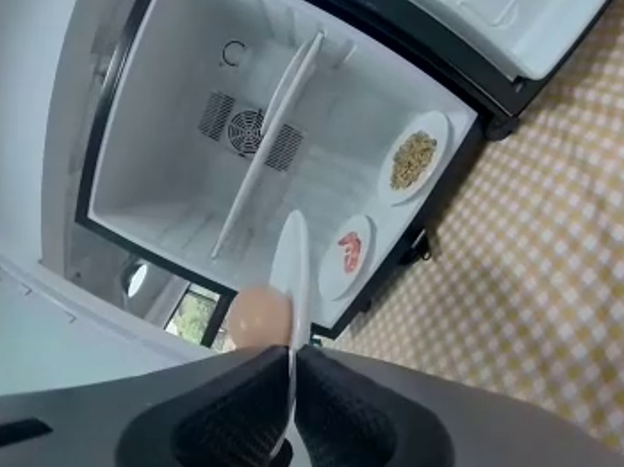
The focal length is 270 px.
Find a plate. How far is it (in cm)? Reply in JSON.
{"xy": [348, 253], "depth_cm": 43.8}
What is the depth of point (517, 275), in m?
0.217
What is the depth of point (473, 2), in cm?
16.3
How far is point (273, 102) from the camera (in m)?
0.326
